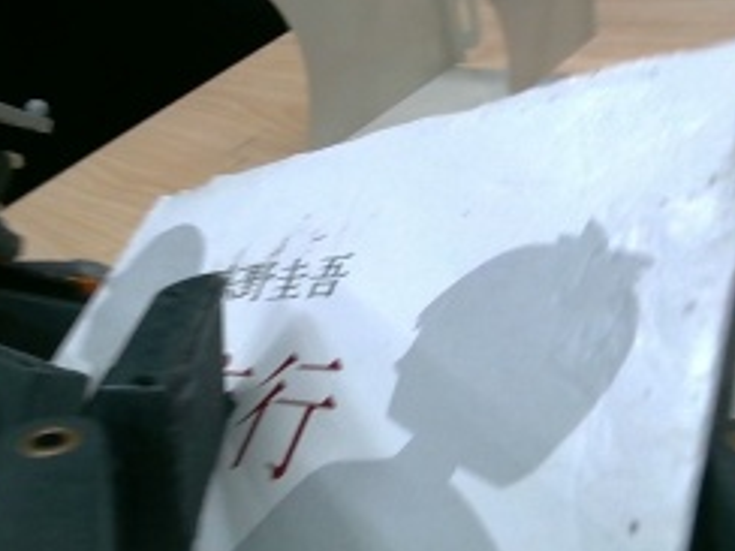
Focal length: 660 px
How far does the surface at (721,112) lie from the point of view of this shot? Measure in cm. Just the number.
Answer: 9.5
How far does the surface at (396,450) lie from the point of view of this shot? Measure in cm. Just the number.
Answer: 9.0
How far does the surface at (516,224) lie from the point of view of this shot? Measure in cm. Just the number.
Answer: 10.7
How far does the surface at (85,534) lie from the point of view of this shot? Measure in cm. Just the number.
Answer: 5.5
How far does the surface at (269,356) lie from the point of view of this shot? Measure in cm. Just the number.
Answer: 12.9
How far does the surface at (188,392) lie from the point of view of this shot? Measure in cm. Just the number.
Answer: 8.6
